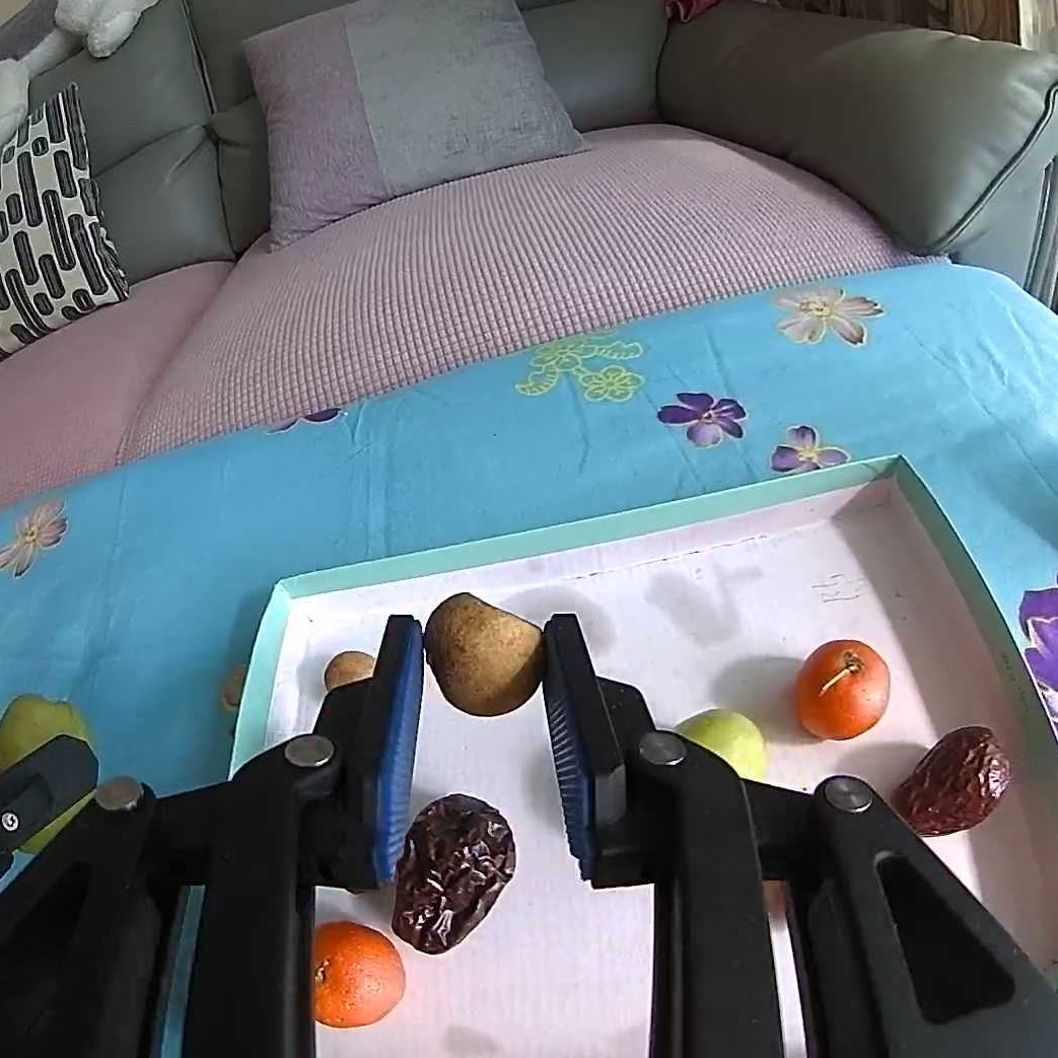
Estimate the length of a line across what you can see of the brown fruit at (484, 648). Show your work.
Real size ≈ 2.0 cm
Edge pixels: (456, 707), (503, 611)
Size in pixels = √((503 − 456)² + (707 − 611)²) = 107 px
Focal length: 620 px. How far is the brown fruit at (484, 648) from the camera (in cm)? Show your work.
Depth = focal length × real size ÷ size in pixels = 620 × 2.0 ÷ 107 = 11.6 cm
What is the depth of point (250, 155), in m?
0.81
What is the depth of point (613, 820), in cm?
7.0
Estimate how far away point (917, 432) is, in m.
0.26
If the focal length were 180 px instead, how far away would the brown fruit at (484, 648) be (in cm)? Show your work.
Depth = focal length × real size ÷ size in pixels = 180 × 2.0 ÷ 107 = 3.4 cm
